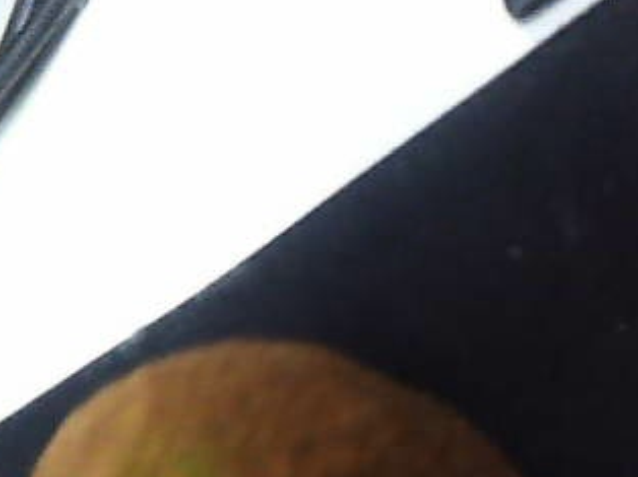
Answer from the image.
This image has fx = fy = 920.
Compute the depth of the spot at 573,402 in camera coordinates.
Answer:
about 3.6 inches
Between the spot at 165,149 and the spot at 395,134, what's closest to the camera?
Answer:
the spot at 395,134
Tell me the distance from the camera to the spot at 267,106.
Answer:
about 4.8 inches
From the camera, how far is the spot at 513,331?
Answer:
about 3.8 inches
